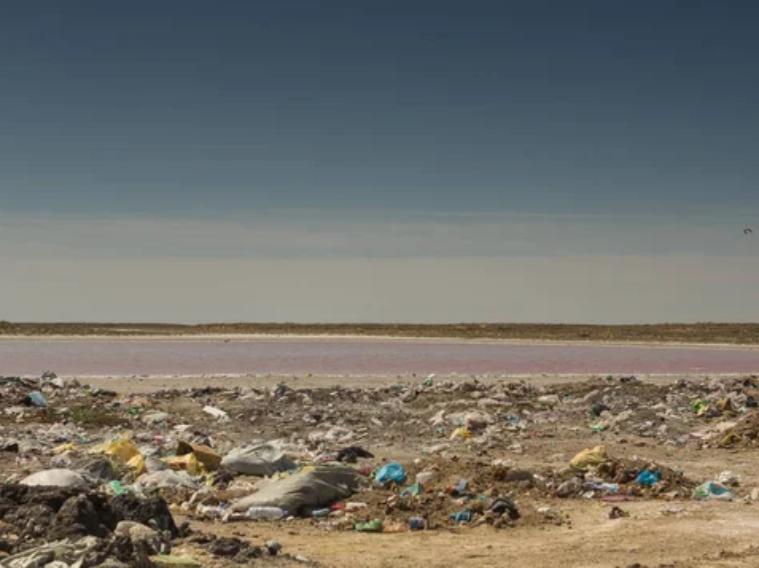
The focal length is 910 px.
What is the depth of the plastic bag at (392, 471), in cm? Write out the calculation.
Opposite edges: (373, 474), (407, 474)
Physical span ~ 39.2 cm
Span in pixels = 407 - 373 = 34 px
Depth = focal length * physical span / span in pixels = 910 * 39.2 / 34 = 1049.2 cm
